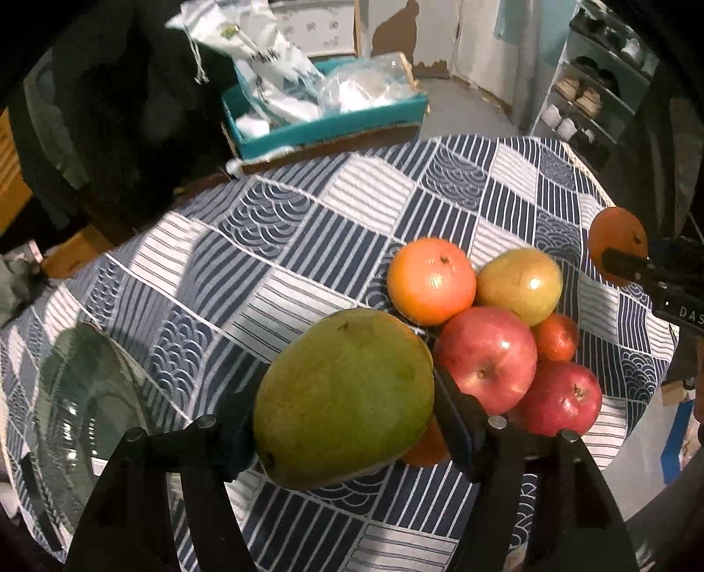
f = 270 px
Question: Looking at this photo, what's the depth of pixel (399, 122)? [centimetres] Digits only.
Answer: 41

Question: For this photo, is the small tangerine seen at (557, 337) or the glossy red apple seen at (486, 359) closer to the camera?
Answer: glossy red apple

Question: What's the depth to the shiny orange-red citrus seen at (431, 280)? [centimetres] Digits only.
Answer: 17

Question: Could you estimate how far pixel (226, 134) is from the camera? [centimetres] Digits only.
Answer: 40

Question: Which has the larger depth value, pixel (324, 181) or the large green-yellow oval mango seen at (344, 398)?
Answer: pixel (324, 181)

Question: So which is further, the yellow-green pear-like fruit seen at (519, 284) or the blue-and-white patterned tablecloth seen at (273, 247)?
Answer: blue-and-white patterned tablecloth

